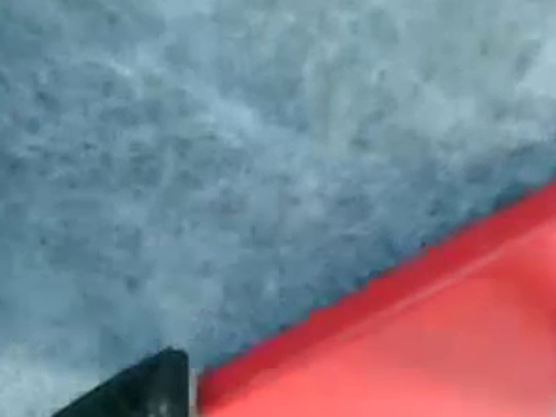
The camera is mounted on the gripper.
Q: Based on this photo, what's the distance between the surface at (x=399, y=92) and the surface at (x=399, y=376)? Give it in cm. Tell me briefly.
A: It comes to 3.8 cm.
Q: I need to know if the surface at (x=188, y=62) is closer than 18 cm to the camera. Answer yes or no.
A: Yes
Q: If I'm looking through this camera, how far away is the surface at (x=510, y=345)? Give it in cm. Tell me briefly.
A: About 11.0 cm from the camera.
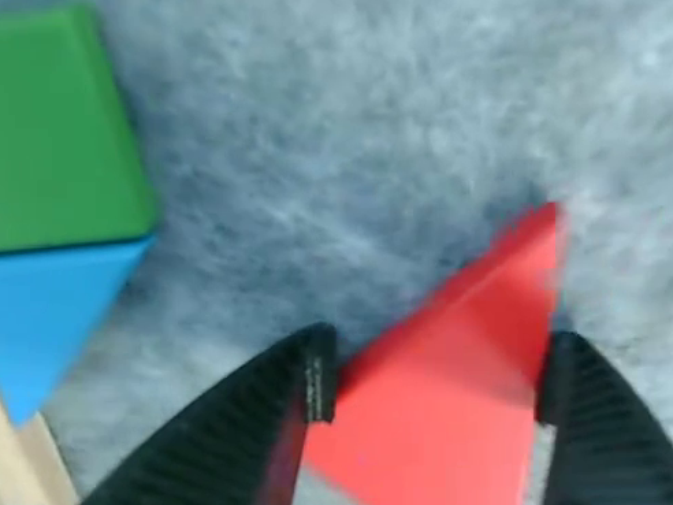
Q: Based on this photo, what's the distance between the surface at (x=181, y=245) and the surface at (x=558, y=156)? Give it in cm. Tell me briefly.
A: It comes to 6.6 cm.
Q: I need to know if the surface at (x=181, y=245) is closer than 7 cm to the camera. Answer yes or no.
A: No
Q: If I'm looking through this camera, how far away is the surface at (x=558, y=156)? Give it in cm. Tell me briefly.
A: About 9.8 cm from the camera.
